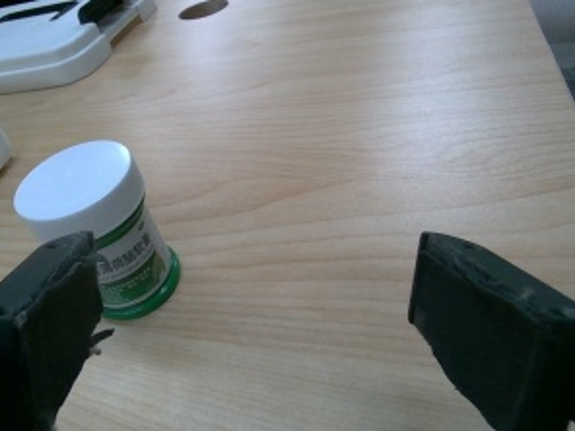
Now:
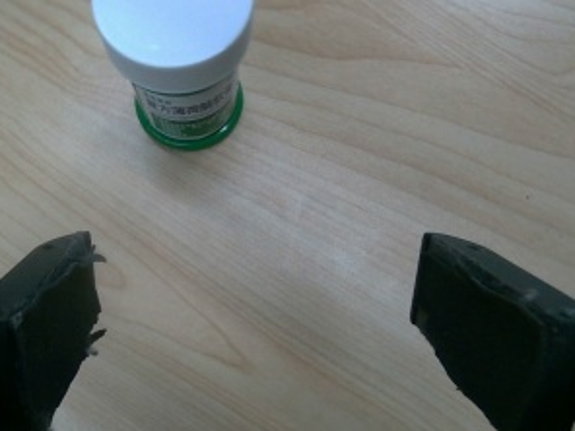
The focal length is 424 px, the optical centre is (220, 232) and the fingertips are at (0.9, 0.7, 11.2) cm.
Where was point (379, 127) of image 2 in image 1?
[305, 240]
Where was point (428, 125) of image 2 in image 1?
[347, 224]
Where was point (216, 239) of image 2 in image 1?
[177, 389]
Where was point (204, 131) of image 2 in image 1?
[144, 289]
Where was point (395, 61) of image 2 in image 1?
[299, 194]
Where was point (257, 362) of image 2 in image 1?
out of view
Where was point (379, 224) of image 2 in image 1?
[339, 316]
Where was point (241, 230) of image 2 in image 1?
[202, 369]
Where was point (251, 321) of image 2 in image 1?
out of view
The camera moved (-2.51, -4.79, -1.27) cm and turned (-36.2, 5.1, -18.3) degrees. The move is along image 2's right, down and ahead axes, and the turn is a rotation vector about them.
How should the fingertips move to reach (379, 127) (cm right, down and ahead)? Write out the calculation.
Same point in image 1: (305, 240)
Lens distortion: small
With the camera's turn undone = (305, 240) rotated by (36.2, -5.1, 18.3) degrees = (319, -30)
Shift in y = -30 - 127 = -157 px
Pixels from centre = -30 - 232 = -262 px
Depth = (focal length * move down - pixels from centre * move ahead) / shift = (424 * (-4.79) - (-262) * (-1.27)) / (-157) = (-2030.96 - 332.74) / (-157) = -2363.7 / (-157) = 15.1 cm
Right of the camera = (x - centre x) * depth / focal length = (379 - 220) * 15.1 / 424 = 5.7 cm
Down from the camera = (y - centre y) * depth / focal length = (127 - 232) * 15.1 / 424 = -3.7 cm
From the fingertips = (right, down, depth) - fingertips = (5.7, -3.7, 15.1) - (0.9, 0.7, 11.2) = (4.8, -4.4, 3.9) cm
If I closed now, would that point be between the fingertips? no
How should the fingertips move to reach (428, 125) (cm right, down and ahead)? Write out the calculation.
Same point in image 1: (347, 224)
Lens distortion: small
With the camera's turn undone = (347, 224) rotated by (36.2, -5.1, 18.3) degrees = (372, -32)
Shift in y = -32 - 125 = -157 px
Pixels from centre = -32 - 232 = -264 px
Depth = (focal length * move down - pixels from centre * move ahead) / shift = (424 * (-4.79) - (-264) * (-1.27)) / (-157) = (-2030.96 - 335.28) / (-157) = -2366.24 / (-157) = 15.1 cm
Right of the camera = (x - centre x) * depth / focal length = (428 - 220) * 15.1 / 424 = 7.4 cm
Down from the camera = (y - centre y) * depth / focal length = (125 - 232) * 15.1 / 424 = -3.8 cm
From the fingertips = (right, down, depth) - fingertips = (7.4, -3.8, 15.1) - (0.9, 0.7, 11.2) = (6.5, -4.5, 3.9) cm
If I closed now, would that point be between the fingertips? no
